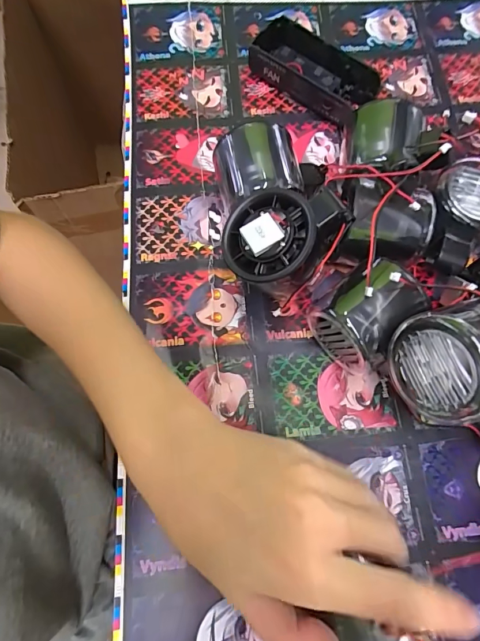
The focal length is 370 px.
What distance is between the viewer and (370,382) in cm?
25.2

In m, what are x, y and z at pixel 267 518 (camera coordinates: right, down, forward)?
(0.012, 0.082, 0.153)

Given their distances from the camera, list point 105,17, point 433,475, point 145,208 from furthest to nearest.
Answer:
point 105,17 > point 145,208 > point 433,475

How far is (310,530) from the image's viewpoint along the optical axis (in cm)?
15.0

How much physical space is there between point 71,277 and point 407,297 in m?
0.211

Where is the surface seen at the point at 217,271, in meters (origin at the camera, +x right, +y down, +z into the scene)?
(-0.017, -0.036, 0.272)

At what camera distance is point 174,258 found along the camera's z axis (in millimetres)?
276

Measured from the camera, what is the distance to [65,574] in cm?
28.9

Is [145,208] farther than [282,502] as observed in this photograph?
Yes

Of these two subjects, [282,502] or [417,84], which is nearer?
[282,502]

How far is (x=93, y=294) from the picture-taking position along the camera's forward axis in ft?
0.793

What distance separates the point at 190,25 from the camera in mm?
338

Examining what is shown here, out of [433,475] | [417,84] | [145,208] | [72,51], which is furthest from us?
[72,51]

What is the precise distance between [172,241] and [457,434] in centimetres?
23.9

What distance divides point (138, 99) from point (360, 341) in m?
0.278

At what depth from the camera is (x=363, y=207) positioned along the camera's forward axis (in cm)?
23.0

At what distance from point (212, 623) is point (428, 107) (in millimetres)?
411

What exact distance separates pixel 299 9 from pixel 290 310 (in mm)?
294

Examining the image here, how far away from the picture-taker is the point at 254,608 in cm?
15.7

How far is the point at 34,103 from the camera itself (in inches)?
41.51

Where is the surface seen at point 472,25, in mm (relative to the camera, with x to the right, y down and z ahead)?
(217, -274, 344)

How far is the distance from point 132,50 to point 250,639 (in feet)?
1.481

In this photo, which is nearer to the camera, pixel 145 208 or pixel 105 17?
pixel 145 208
